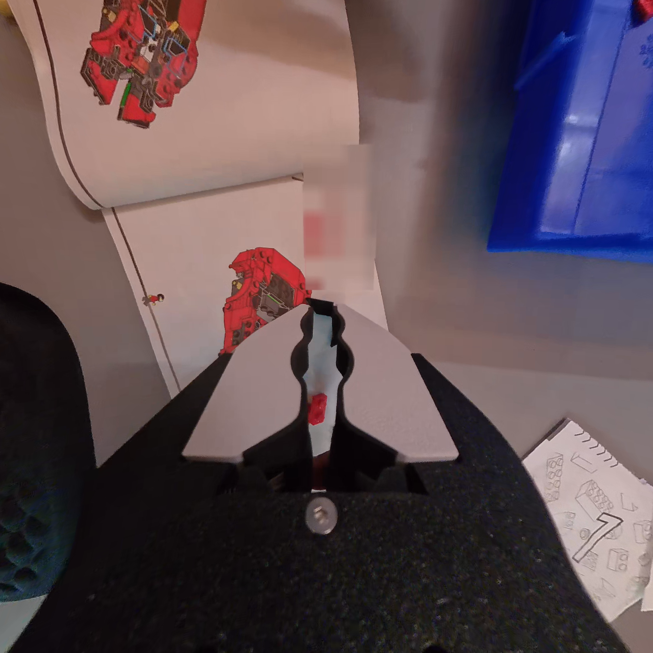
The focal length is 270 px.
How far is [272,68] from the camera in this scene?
11.2cm

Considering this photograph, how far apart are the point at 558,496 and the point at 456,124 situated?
0.216 m

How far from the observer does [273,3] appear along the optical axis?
0.112 meters

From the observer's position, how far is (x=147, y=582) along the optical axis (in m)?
0.042

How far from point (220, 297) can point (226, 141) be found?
0.070 metres

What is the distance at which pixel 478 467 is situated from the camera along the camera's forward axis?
6.1 centimetres

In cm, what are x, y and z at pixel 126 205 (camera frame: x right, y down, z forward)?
(-9.9, -5.9, 13.5)

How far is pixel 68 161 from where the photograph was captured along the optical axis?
114mm

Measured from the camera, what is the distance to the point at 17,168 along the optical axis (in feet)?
0.435

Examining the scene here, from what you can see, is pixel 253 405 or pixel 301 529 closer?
pixel 301 529

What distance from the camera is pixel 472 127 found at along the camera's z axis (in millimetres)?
133

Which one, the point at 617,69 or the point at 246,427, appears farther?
the point at 617,69

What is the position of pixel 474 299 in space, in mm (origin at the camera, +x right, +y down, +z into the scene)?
(80, -14, 148)

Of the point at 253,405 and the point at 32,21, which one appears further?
the point at 32,21

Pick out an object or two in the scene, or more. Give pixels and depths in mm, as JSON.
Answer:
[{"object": "small red brick", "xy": [317, 408], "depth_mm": 151}]

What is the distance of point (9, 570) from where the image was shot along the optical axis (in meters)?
0.150

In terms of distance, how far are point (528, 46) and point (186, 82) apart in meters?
0.132

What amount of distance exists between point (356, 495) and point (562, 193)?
0.112 m
